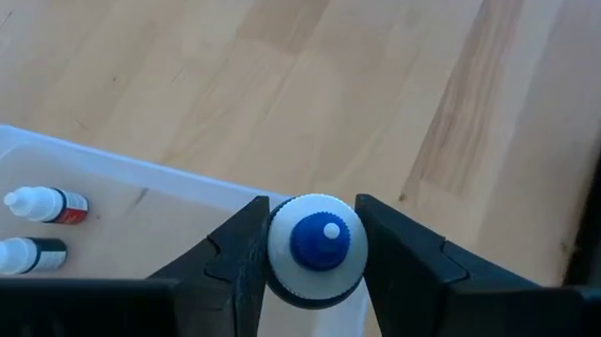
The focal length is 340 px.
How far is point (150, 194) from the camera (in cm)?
20.7
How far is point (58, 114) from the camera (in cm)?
22.6
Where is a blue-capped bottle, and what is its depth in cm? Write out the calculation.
Position in the image: (316, 249)
Edges: (317, 194), (317, 307)
Apparent size = 307 − 194 = 113 px
True size ≈ 2.9 cm
Depth = focal length × true size / apparent size = 340 × 2.9 / 113 = 8.7 cm
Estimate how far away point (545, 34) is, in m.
0.226
